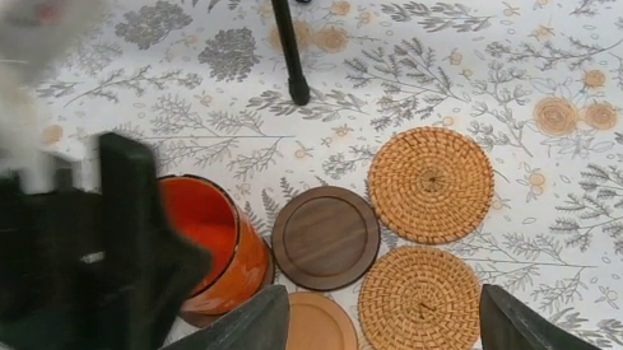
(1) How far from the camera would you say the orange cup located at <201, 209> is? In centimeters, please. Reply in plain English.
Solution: The orange cup located at <201, 209> lies at roughly 36.7 cm from the camera.
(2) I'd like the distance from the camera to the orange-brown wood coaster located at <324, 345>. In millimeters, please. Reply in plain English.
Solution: From where the picture was taken, the orange-brown wood coaster located at <324, 345> is about 385 mm away.
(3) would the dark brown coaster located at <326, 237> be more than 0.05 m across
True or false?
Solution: true
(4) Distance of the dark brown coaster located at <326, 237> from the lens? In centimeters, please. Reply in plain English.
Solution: Looking through the camera, the dark brown coaster located at <326, 237> is about 41.3 cm away.
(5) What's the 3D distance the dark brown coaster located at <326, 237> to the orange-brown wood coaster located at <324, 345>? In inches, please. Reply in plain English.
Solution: distance from the dark brown coaster located at <326, 237> to the orange-brown wood coaster located at <324, 345> is roughly 3.4 in
